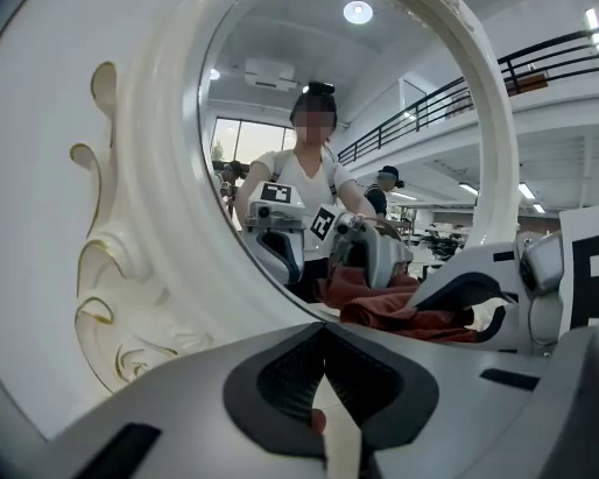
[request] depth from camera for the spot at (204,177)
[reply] 4.4 inches
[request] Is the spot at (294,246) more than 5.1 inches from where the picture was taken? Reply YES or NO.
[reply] YES
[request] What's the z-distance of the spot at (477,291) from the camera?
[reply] 3.8 inches
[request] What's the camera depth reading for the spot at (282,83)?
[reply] 162.8 inches
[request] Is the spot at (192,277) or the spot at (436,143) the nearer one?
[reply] The spot at (192,277)
